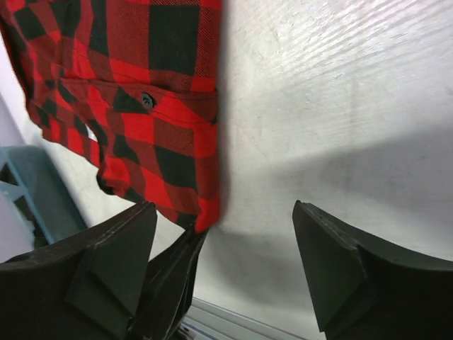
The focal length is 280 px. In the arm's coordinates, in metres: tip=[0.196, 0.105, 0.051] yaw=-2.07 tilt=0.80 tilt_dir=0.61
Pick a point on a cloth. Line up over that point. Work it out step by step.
Cloth: pixel (115, 74)
Where the gripper would land: (274, 167)
Offset right in the image ≈ -0.132 m
Offset up in the image ≈ 0.044 m
Image right, in the arm's axes = (cos(yaw), sin(yaw)) = (cos(-2.07), sin(-2.07)) = (-0.479, -0.878)
Image up, in the arm's axes = (-sin(yaw), cos(yaw)) = (0.878, -0.479)
Move = offset right × image right + offset up × image up = -0.132 × (-0.479, -0.878) + 0.044 × (0.878, -0.479) = (0.102, 0.095) m
New position = tip + move = (0.196, 0.105) + (0.102, 0.095) = (0.298, 0.200) m
Distance to move = √(0.102² + 0.095²) = 0.139 m
Already lined up (within 0.02 m)? 0.139 ≥ 0.02, so no
